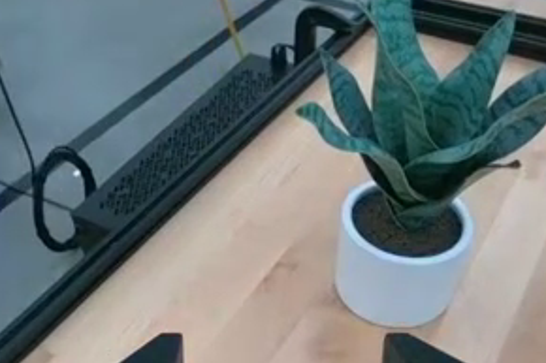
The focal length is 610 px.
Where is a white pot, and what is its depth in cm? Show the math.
Location: (392, 288)
Edge pixels: (339, 246), (463, 271)
Size in pixels = sqrt((463 - 339)^2 + (271 - 246)^2) = 126 px
Actual size ≈ 9.0 cm
Depth = focal length * actual size / size in pixels = 610 * 9.0 / 126 = 43.6 cm
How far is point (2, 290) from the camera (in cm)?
175.3
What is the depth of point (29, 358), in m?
0.47
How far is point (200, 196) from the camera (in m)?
0.58
